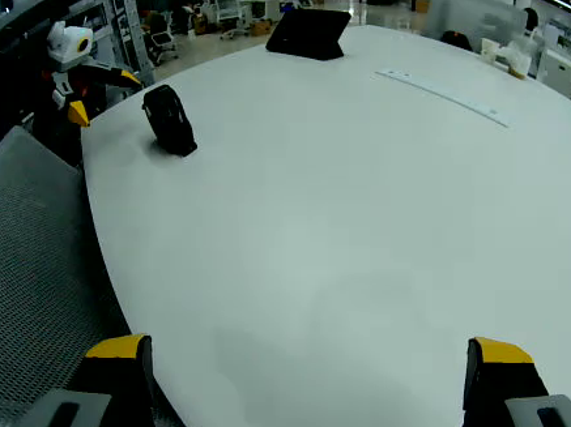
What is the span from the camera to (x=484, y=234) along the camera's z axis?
0.220 m

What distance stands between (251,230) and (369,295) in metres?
0.118

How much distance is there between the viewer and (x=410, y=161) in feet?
0.974

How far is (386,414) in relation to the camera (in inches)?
5.41

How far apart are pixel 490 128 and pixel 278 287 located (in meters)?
0.409

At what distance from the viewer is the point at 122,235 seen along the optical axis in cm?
26.1

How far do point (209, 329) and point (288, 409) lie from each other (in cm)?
8.2

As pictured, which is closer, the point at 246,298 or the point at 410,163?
the point at 246,298

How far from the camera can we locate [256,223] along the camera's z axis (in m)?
0.255

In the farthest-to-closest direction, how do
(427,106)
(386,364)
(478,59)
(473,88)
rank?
(478,59) → (473,88) → (427,106) → (386,364)

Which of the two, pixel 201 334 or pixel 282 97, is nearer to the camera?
pixel 201 334

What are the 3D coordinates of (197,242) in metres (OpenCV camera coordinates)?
(-0.081, 0.027, 0.247)

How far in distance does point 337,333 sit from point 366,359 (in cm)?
2.8

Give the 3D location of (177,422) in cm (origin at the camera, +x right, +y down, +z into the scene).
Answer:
(-8.0, 14.6, 14.3)

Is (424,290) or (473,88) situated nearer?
(424,290)

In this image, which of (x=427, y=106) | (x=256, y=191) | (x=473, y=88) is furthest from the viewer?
(x=473, y=88)

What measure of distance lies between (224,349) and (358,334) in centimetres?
9.7

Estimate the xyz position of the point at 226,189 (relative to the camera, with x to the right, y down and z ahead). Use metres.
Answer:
(-0.063, -0.025, 0.289)

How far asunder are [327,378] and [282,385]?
30 mm

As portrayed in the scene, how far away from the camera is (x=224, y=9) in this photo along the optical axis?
3354mm

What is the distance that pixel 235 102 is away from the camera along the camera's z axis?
431mm

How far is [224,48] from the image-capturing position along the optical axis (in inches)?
124.20

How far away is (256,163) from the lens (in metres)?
0.314
